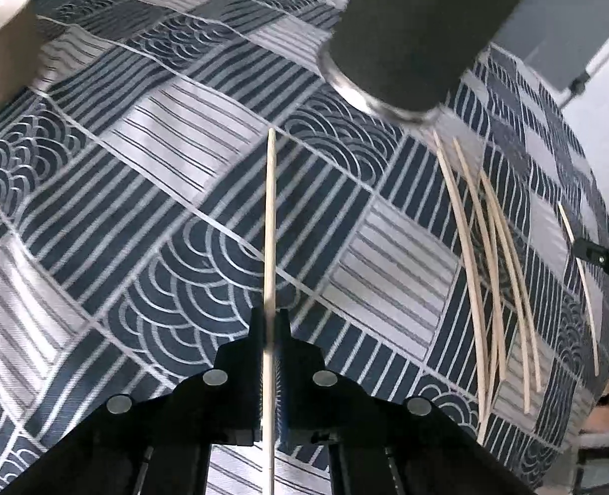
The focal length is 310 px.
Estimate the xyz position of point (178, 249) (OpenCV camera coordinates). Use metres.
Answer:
(-0.059, 0.001, 0.136)

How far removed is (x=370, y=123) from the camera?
0.21 metres

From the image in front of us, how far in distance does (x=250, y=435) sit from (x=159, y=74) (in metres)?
0.21

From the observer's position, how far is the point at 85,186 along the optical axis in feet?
0.43

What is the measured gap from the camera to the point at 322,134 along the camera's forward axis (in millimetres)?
188

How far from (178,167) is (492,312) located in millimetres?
221

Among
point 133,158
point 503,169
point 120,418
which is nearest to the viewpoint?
point 120,418

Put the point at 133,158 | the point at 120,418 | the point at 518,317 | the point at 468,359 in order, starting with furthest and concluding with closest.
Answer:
the point at 518,317 > the point at 468,359 > the point at 133,158 > the point at 120,418

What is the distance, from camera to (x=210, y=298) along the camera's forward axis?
0.13m

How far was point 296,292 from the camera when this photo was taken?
0.15 metres

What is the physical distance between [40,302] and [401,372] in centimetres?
18.7

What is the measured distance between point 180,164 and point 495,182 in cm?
25.6

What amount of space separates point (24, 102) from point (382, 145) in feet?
0.86

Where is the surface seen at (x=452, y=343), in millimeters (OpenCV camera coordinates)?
(92, 57, 165)

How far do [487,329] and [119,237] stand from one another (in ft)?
0.75

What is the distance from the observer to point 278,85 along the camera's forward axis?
0.635ft

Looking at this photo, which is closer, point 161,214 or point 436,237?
point 161,214

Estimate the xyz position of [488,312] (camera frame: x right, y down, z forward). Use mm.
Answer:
(129, 45, 182)

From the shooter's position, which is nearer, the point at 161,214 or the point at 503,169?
the point at 161,214

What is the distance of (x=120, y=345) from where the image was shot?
0.11 metres

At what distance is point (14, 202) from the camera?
112 millimetres

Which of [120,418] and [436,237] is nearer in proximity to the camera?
[120,418]

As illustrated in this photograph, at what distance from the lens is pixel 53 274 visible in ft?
0.36
